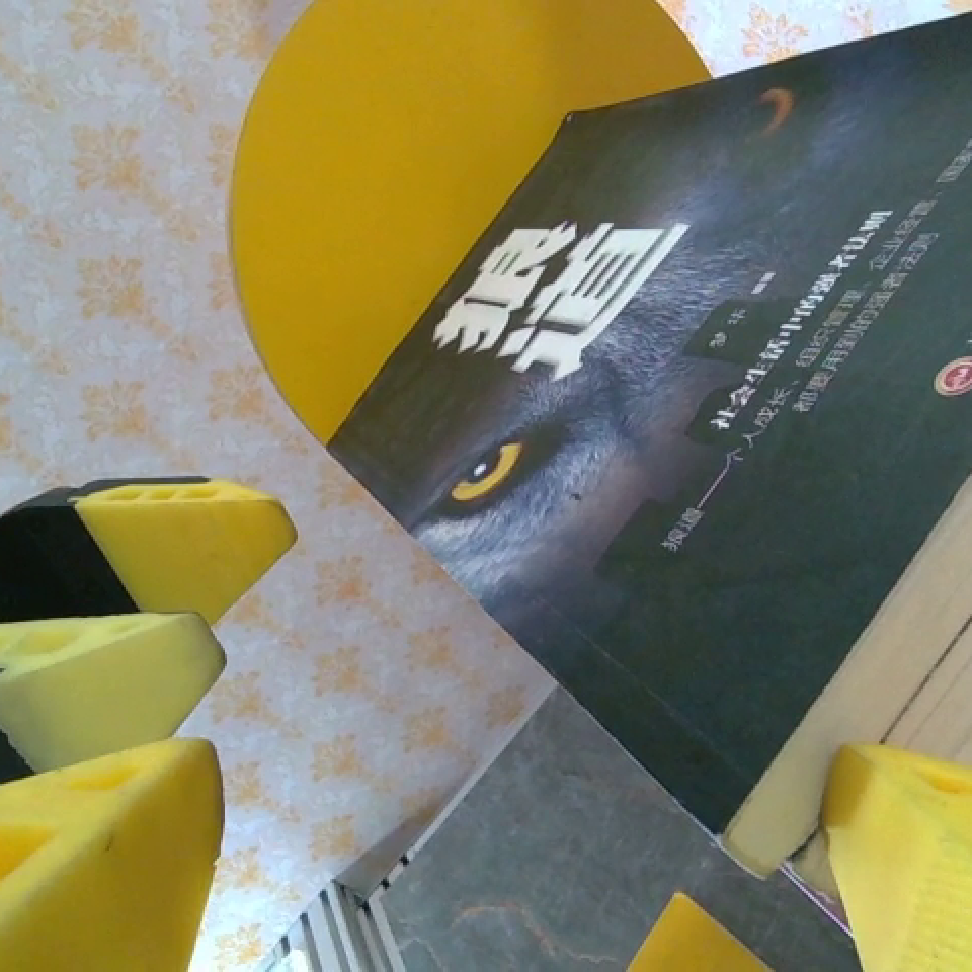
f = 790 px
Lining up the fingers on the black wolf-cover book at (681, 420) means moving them 0.026 m to the right and 0.023 m up.
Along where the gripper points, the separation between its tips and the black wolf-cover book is 0.057 m.
